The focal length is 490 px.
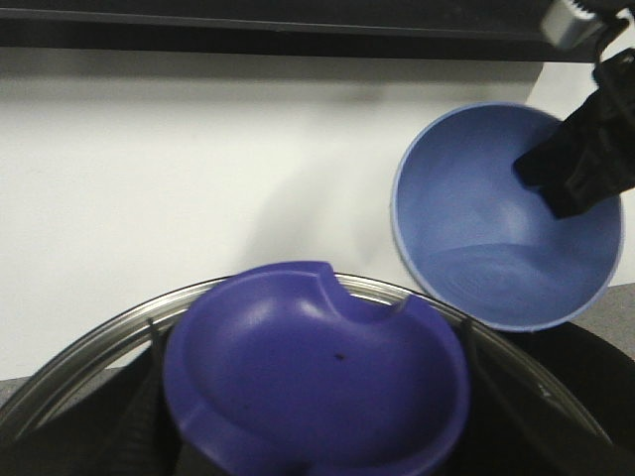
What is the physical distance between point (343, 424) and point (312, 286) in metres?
0.032

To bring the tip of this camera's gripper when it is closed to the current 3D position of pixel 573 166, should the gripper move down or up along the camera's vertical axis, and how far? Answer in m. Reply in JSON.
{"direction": "up", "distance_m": 0.064}

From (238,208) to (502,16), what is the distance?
0.956 feet

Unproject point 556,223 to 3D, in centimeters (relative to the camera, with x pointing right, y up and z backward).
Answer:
(15.4, -0.3, -31.9)

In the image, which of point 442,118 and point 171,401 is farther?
point 442,118

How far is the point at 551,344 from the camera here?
340 millimetres

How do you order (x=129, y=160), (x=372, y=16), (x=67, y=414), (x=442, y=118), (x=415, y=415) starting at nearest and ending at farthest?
(x=67, y=414) < (x=415, y=415) < (x=442, y=118) < (x=372, y=16) < (x=129, y=160)

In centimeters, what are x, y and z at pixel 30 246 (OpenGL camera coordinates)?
(-24.8, -2.4, -42.6)

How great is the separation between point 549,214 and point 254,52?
23.4 cm

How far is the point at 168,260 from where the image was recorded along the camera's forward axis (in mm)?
466

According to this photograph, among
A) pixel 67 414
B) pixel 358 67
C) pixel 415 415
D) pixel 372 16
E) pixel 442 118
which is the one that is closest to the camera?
pixel 67 414

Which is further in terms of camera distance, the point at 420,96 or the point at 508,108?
the point at 420,96

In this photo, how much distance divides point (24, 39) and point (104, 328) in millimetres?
248

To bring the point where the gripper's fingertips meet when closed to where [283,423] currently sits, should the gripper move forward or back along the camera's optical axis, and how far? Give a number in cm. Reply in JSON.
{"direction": "back", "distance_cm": 2.4}

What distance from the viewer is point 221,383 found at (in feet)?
0.314

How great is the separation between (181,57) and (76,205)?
155 millimetres

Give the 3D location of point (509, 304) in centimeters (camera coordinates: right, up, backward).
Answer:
(11.6, -5.3, -29.8)

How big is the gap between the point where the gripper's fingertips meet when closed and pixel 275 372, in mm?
18

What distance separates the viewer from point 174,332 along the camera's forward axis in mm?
97

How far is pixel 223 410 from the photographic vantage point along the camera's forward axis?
0.091 metres

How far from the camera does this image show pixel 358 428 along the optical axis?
0.092 m

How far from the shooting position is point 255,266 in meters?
0.497

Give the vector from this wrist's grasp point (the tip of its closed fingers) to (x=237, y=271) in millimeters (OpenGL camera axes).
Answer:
(-81, -20, -377)

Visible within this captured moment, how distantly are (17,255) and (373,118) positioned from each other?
1.122 ft

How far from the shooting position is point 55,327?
0.461 meters

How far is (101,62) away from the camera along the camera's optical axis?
389 mm

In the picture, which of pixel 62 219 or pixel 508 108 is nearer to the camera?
pixel 508 108
